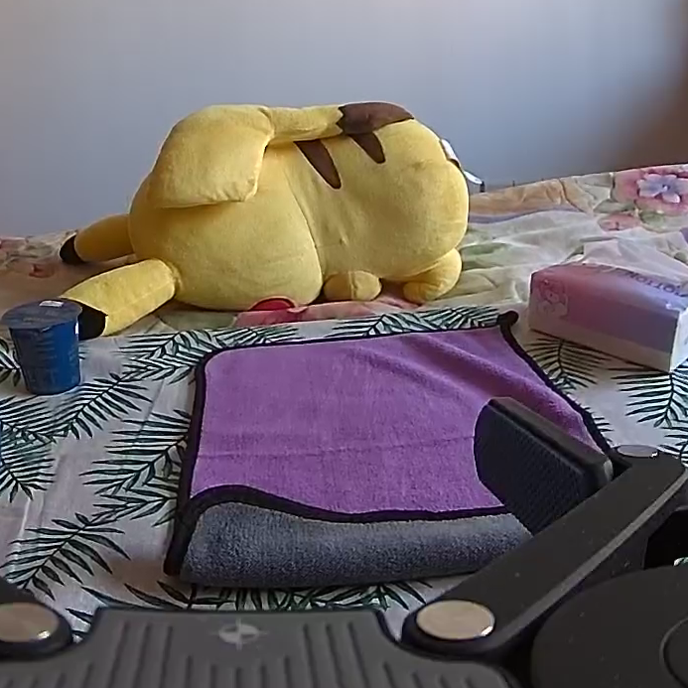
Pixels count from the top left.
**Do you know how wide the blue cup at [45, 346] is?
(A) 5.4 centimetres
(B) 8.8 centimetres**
A

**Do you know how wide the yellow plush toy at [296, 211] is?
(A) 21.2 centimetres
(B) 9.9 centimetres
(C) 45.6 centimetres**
A

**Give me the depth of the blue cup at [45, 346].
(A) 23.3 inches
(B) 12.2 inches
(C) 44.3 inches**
A

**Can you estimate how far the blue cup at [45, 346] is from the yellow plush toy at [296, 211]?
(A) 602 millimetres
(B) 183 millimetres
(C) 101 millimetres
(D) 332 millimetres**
D

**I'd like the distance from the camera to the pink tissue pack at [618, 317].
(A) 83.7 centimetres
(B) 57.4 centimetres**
B

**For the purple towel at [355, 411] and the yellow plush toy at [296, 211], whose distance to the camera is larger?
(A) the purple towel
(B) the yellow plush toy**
B

